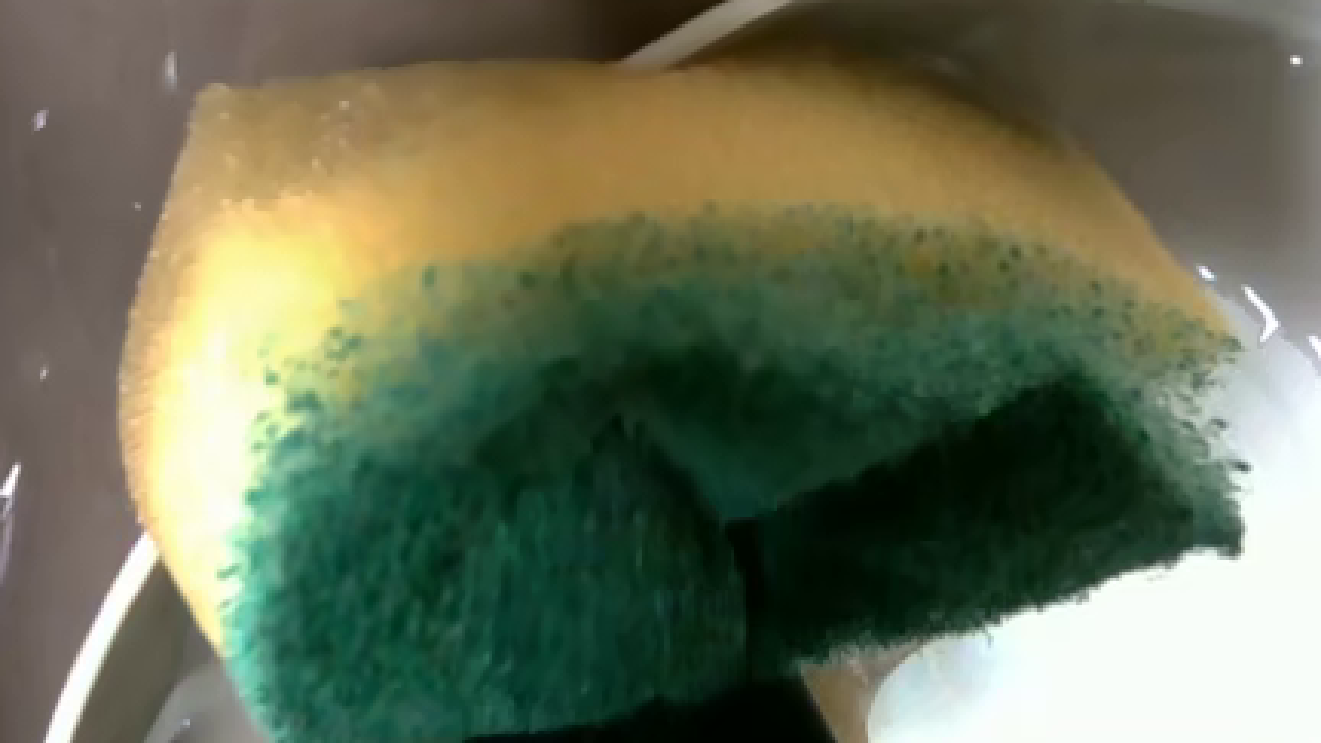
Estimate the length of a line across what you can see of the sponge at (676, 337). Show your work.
True span ~ 4.3 cm
Opposite edges: (650, 71), (712, 689)
Span in the image = sqrt((712 - 650)**2 + (689 - 71)**2) = 621 px
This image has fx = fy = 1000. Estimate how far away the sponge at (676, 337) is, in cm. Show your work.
Depth = focal length * true span / span in the image = 1000 * 4.3 / 621 = 6.9 cm
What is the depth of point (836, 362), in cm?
6.1
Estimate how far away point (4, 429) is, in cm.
7.8
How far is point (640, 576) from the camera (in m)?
0.065
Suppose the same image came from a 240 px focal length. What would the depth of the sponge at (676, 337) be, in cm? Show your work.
Depth = focal length * true span / span in the image = 240 * 4.3 / 621 = 1.7 cm
